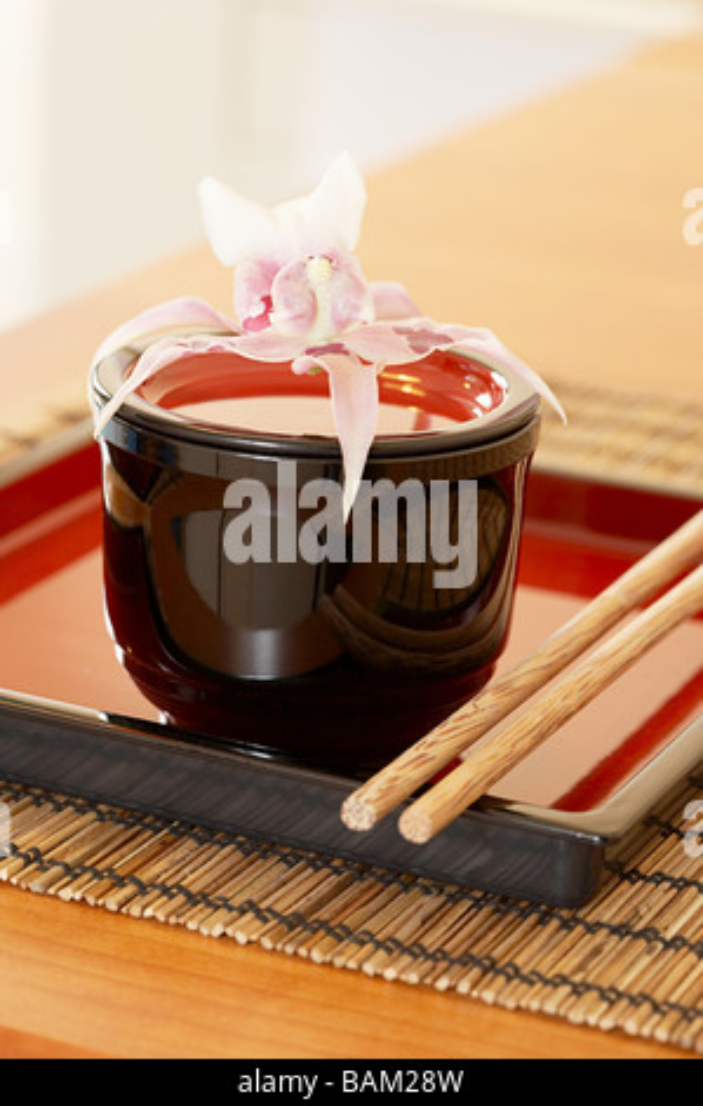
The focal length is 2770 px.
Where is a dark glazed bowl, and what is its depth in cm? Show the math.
Pixel: (295, 608)
Edges: (106, 556), (511, 580)
Span in the image = sqrt((511 - 106)^2 + (580 - 556)^2) = 406 px
Actual span ≈ 9.0 cm
Depth = focal length * actual span / span in the image = 2770 * 9.0 / 406 = 61.4 cm
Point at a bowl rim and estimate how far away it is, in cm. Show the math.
Pixel: (302, 441)
Edges: (95, 408), (527, 422)
Span in the image = sqrt((527 - 95)^2 + (422 - 408)^2) = 432 px
Actual span ≈ 9.5 cm
Depth = focal length * actual span / span in the image = 2770 * 9.5 / 432 = 60.9 cm
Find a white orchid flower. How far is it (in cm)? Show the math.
Pixel: (309, 309)
Edges: (154, 309), (563, 412)
Span in the image = sqrt((563 - 154)^2 + (412 - 309)^2) = 422 px
Actual span ≈ 9.3 cm
Depth = focal length * actual span / span in the image = 2770 * 9.3 / 422 = 61.0 cm
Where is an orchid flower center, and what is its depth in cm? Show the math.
Pixel: (320, 297)
Edges: (320, 255), (323, 340)
Span in the image = sqrt((323 - 320)^2 + (340 - 255)^2) = 85 px
Actual span ≈ 1.8 cm
Depth = focal length * actual span / span in the image = 2770 * 1.8 / 85 = 58.7 cm
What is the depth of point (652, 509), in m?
0.788
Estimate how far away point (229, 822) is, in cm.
60.8
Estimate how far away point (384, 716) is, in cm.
62.1
